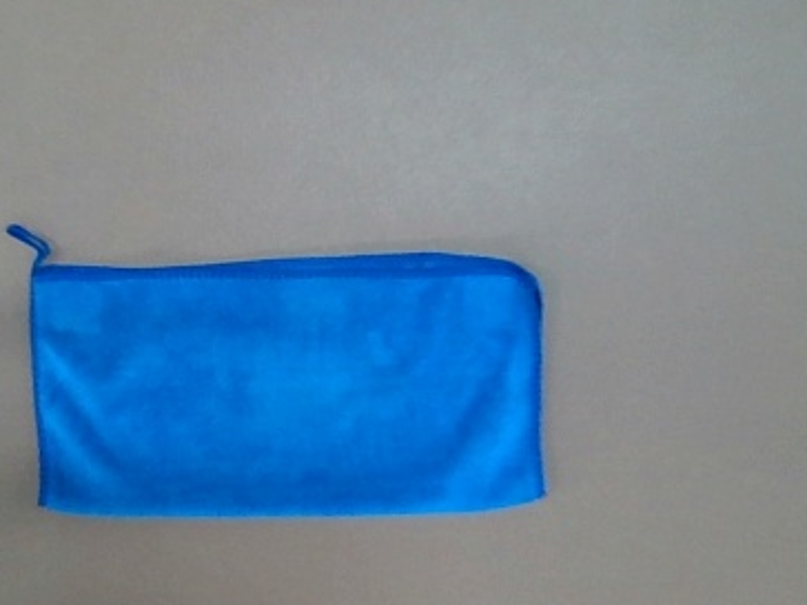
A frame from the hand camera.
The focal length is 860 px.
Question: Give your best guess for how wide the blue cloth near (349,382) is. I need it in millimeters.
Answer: approximately 151 millimeters

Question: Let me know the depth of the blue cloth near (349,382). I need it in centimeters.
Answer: approximately 49.7 centimeters

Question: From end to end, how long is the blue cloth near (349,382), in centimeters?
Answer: approximately 29.2 centimeters

